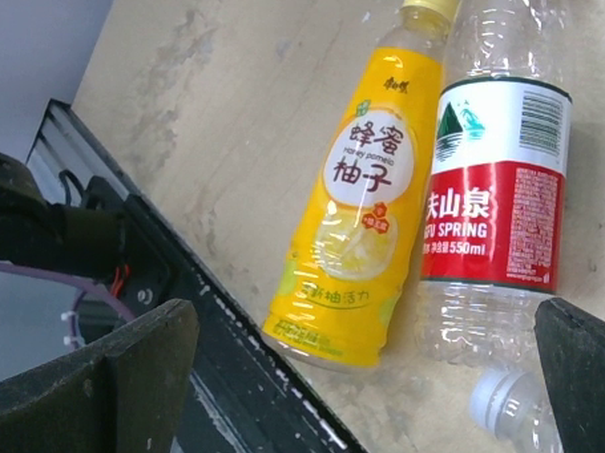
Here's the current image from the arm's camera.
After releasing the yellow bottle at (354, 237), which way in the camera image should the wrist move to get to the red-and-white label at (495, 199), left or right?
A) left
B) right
B
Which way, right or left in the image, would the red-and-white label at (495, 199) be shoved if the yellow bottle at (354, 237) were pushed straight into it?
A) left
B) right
B
